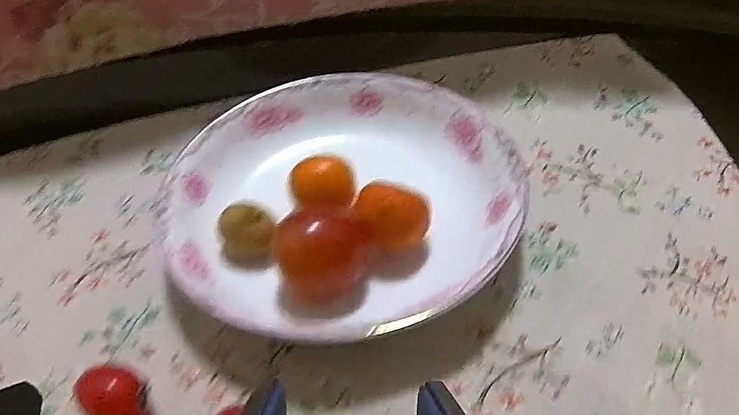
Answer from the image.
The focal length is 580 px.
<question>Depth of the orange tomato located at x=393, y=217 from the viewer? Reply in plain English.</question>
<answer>In camera coordinates, the orange tomato located at x=393, y=217 has a depth of 10.1 inches.</answer>
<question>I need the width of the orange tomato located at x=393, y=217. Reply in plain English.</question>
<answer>A grasp on the orange tomato located at x=393, y=217 requires a jaw opening of about 1.4 inches.</answer>
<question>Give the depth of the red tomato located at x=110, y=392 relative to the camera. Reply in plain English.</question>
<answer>The camera's distance to the red tomato located at x=110, y=392 comes out to 8.7 inches.</answer>
